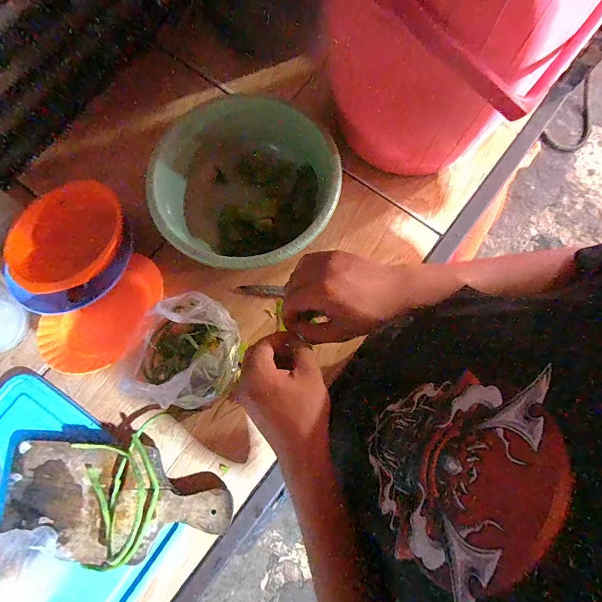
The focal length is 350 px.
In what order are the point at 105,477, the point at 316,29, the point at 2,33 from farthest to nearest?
the point at 2,33 > the point at 316,29 > the point at 105,477

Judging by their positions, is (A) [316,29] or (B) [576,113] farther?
(B) [576,113]

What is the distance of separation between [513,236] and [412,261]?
1165 mm

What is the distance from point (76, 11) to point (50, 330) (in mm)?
648

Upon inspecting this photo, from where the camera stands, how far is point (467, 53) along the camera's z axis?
365mm

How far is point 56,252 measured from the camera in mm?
580

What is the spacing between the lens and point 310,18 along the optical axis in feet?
1.95

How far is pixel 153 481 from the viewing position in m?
0.53

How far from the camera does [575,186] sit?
156.4 centimetres

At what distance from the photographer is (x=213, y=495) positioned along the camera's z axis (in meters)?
0.53

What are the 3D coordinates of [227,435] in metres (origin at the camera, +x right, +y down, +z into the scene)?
(-0.120, 0.219, 0.570)

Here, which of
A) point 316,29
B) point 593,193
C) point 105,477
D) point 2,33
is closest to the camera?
point 105,477

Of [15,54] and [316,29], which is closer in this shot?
[316,29]

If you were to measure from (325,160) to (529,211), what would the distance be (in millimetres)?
1340

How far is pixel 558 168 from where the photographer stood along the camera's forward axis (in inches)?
61.58

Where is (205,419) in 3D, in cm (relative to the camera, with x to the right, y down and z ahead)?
(-15.7, 19.4, 57.3)

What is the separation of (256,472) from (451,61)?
602mm

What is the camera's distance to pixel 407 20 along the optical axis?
359 mm

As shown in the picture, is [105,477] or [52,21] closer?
[105,477]

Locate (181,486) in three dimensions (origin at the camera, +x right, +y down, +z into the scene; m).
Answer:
(-0.183, 0.285, 0.538)

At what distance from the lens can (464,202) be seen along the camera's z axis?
2.074ft

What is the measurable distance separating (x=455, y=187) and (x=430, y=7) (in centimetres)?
34.4

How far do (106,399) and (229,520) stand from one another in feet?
0.92
